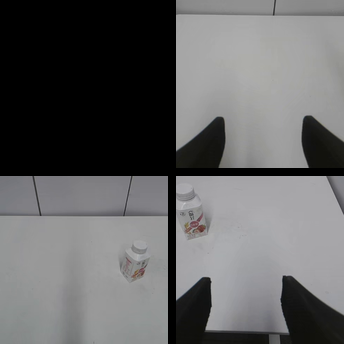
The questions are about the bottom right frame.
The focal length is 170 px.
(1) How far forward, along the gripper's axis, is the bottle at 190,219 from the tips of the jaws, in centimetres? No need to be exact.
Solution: 28 centimetres
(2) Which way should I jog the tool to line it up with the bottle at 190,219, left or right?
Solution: Left
